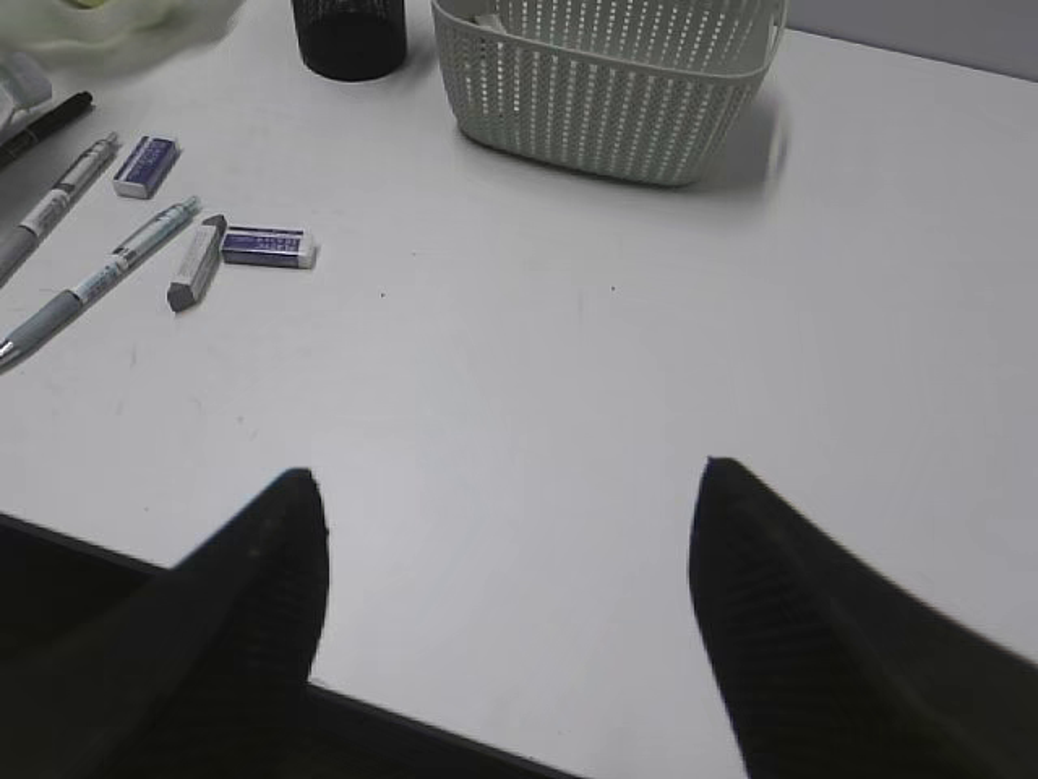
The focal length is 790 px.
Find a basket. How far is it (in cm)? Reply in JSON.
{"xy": [628, 90], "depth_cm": 45.1}
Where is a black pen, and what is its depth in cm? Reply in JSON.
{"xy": [77, 104], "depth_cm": 51.7}
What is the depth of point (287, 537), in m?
0.100
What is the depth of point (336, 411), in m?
0.395
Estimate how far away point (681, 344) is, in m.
0.433
